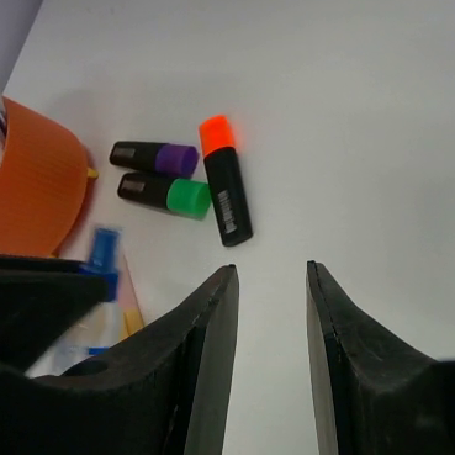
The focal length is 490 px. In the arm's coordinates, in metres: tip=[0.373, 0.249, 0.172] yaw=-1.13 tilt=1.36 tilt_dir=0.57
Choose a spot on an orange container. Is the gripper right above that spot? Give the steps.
Orange container: at (24, 213)
Going straight down, the gripper lands at: (422, 345)
Gap right in the image ≈ -0.294 m
Gap up in the image ≈ 0.127 m
Image right, in the arm's axes = (cos(yaw), sin(yaw)) = (cos(-1.13), sin(-1.13)) = (0.427, -0.904)
Image up, in the arm's axes = (-sin(yaw), cos(yaw)) = (0.904, 0.427)
Move = gap right × image right + gap up × image up = -0.294 × (0.427, -0.904) + 0.127 × (0.904, 0.427) = (-0.011, 0.320) m
Target = tip + move = (0.373, 0.249) + (-0.011, 0.320) = (0.362, 0.569) m
Length of the move = √((-0.011)² + 0.320²) = 0.320 m
Lined up (within 0.02 m)? 0.320 ≥ 0.02, so no
